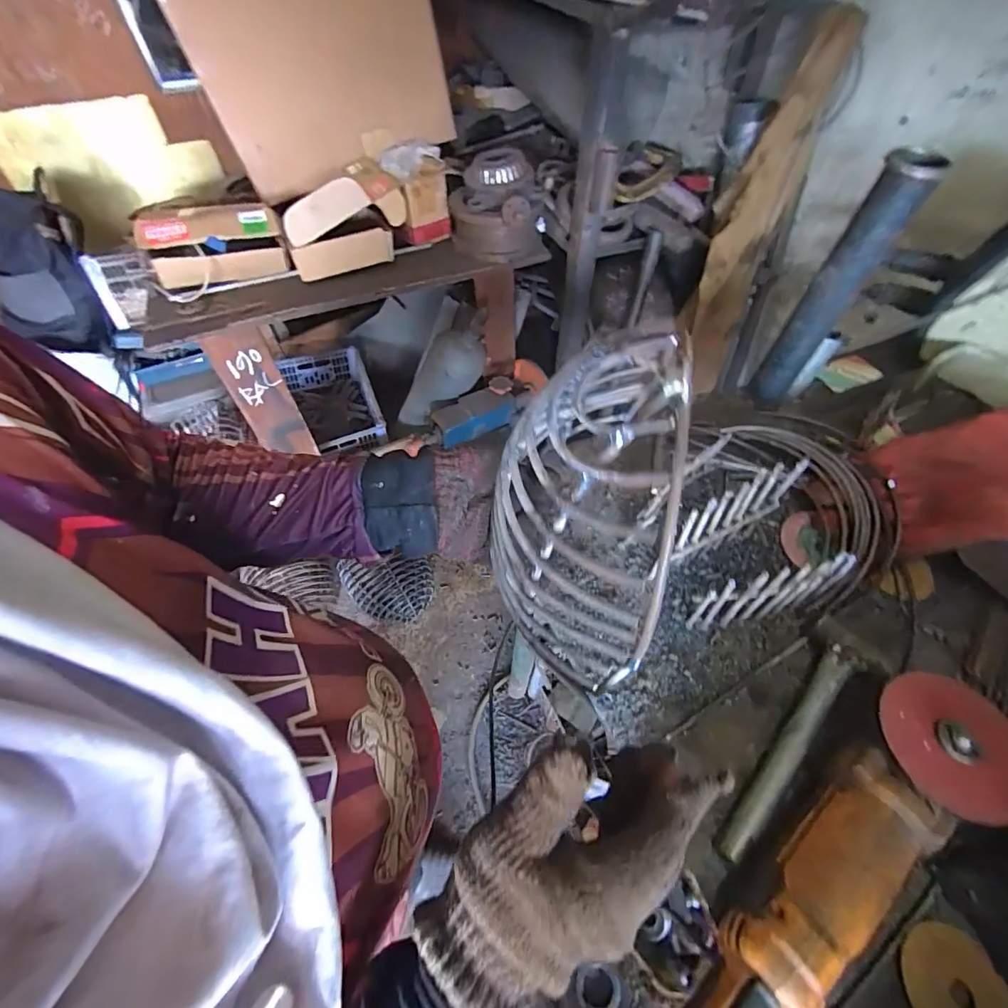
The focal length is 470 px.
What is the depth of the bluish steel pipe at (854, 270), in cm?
54.5
